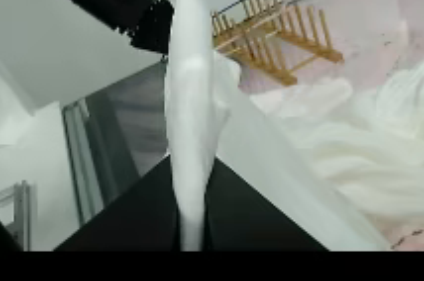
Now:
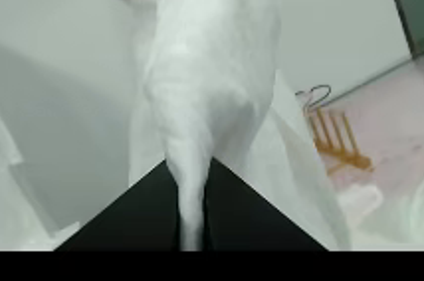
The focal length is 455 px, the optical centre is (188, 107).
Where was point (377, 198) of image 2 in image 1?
[346, 91]
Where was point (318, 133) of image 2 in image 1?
[293, 27]
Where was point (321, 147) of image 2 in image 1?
[297, 40]
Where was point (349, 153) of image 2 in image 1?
[323, 47]
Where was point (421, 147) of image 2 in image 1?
[390, 43]
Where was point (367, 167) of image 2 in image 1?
[338, 60]
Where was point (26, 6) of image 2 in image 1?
out of view
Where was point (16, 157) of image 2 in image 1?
out of view
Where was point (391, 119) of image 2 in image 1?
[365, 15]
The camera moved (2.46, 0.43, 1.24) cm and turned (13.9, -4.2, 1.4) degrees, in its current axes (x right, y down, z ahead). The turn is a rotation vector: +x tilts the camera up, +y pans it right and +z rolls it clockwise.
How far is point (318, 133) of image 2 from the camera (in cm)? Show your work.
Same point in image 1: (293, 27)
Lens distortion: small
Without the rotation = (293, 27) rotated by (-13.9, 4.2, -1.4) degrees = (327, 135)
Parallax in x = 327 − 318 = 9 px, too small to triangulate
Depth ≈ 105.2 cm
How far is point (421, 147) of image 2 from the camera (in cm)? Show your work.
Same point in image 1: (390, 43)
Lens distortion: small
Without the rotation = (390, 43) rotated by (-13.9, 4.2, -1.4) degrees = (430, 148)
Parallax in x = 430 − 421 = 9 px, too small to triangulate
Depth ≈ 85.9 cm
